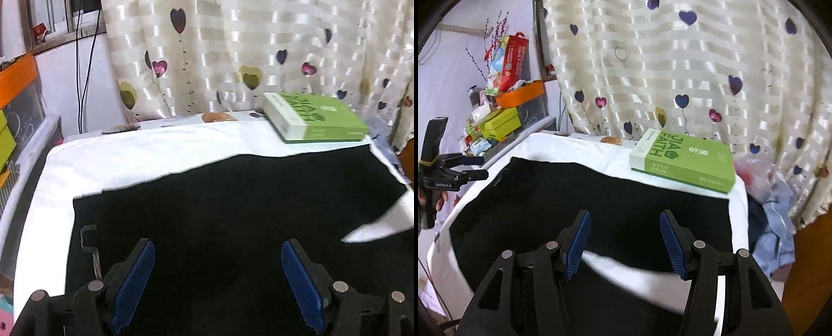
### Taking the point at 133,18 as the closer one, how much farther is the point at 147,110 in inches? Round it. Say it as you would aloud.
five inches

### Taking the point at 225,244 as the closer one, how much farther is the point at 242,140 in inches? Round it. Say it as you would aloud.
six inches

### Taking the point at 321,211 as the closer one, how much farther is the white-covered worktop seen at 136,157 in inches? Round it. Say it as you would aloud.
three inches

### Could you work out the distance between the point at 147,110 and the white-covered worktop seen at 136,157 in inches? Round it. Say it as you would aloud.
six inches

